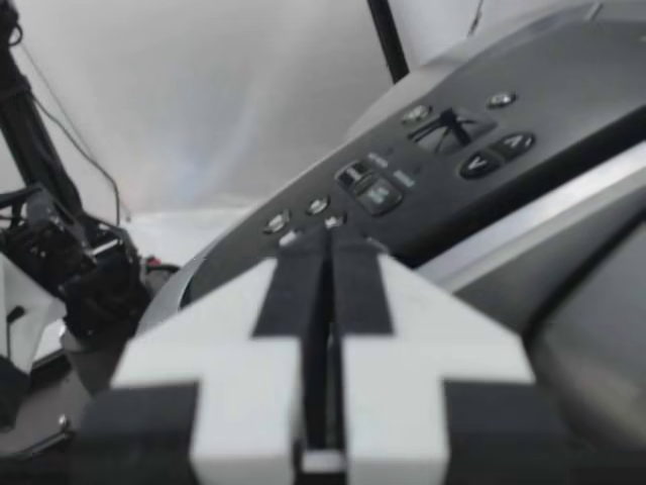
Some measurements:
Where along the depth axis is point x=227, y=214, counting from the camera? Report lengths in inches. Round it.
Approximately 37 inches.
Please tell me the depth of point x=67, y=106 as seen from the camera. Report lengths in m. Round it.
About 0.91 metres.
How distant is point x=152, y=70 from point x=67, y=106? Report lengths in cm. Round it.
That's roughly 16 centimetres.
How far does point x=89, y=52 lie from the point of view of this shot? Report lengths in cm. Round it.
It's 85 centimetres away.
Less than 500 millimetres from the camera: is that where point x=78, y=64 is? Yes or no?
no
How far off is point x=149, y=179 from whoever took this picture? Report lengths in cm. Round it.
It's about 96 centimetres away.
